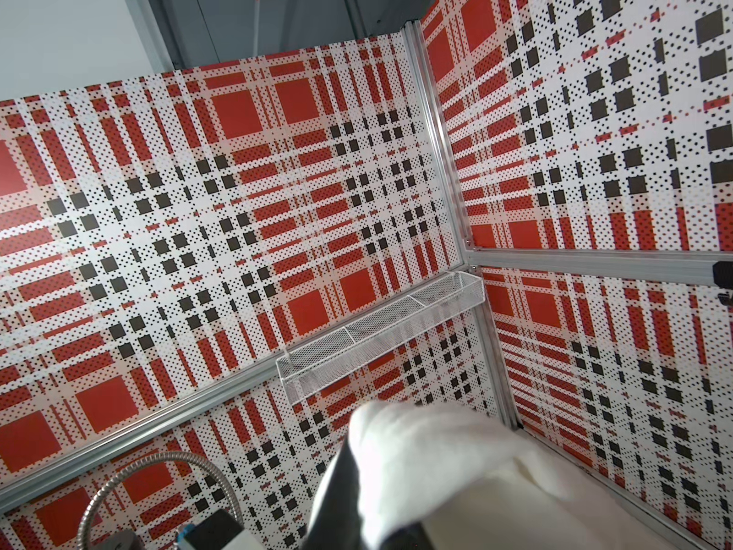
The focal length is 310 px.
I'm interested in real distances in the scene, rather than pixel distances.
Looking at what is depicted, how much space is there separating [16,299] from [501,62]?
84.5 centimetres

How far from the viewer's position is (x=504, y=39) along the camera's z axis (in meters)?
0.49

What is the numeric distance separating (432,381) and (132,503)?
63.0 cm

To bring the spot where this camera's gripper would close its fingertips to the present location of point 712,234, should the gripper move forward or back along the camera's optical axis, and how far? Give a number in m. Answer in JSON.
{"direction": "forward", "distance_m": 0.255}

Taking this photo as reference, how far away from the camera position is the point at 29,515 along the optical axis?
0.51m

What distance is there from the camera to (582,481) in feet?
0.27

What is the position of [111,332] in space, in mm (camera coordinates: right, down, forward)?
(-428, 90, 524)

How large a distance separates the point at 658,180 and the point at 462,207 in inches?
14.58

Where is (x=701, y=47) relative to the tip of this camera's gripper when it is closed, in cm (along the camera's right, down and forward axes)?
(34.1, -26.6, 20.8)

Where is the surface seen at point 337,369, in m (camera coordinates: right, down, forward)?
(-0.051, 0.160, 0.562)

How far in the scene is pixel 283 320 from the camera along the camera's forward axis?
2.046 ft

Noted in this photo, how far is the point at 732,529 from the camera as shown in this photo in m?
0.47

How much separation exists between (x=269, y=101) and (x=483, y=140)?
0.42 metres

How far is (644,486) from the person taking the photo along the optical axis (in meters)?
0.58

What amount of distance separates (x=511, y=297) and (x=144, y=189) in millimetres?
744

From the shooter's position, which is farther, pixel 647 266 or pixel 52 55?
pixel 52 55

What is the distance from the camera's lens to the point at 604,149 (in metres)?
0.41

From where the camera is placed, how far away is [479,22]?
0.52m

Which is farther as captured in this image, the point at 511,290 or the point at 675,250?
the point at 511,290

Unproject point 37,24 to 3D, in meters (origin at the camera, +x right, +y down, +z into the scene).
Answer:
(-0.524, -0.372, 0.490)

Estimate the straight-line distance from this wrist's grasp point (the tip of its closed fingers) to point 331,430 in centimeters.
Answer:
64.9

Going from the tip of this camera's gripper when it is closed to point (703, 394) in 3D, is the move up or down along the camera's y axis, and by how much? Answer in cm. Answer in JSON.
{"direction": "down", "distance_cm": 11.0}

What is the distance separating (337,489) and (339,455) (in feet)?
0.04

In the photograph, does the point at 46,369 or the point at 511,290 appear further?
the point at 511,290

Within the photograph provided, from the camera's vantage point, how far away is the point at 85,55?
51.5cm
